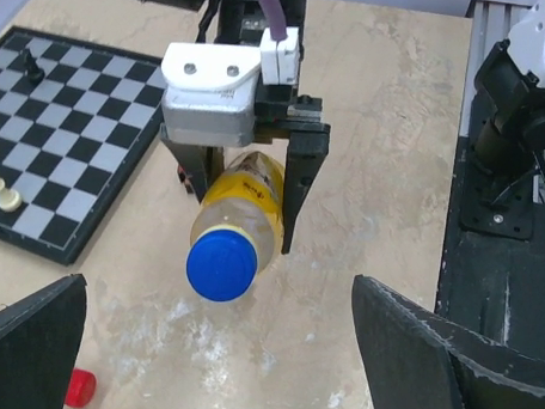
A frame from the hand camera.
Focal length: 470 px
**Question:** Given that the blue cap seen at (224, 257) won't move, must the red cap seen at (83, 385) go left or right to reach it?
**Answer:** right

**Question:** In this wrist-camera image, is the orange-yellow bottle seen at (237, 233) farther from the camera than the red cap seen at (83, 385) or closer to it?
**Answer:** closer

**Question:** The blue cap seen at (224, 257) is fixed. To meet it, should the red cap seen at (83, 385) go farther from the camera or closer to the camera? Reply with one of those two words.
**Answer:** closer

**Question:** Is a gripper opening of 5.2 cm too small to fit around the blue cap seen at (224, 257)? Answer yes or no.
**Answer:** no

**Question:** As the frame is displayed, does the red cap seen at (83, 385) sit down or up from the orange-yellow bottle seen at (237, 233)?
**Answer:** down

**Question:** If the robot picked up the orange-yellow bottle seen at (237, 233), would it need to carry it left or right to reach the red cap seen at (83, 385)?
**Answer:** left

